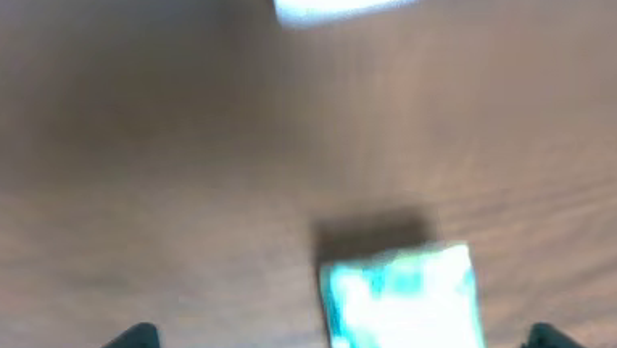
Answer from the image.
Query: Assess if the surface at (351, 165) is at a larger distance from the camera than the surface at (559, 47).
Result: nope
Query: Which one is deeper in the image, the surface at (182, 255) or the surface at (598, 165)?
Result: The more distant is the surface at (598, 165).
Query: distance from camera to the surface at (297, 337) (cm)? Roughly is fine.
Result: Roughly 20 cm from the viewpoint.
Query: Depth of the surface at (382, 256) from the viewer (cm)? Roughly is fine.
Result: Approximately 22 cm.
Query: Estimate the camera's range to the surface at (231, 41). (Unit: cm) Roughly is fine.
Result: 22 cm from the camera.
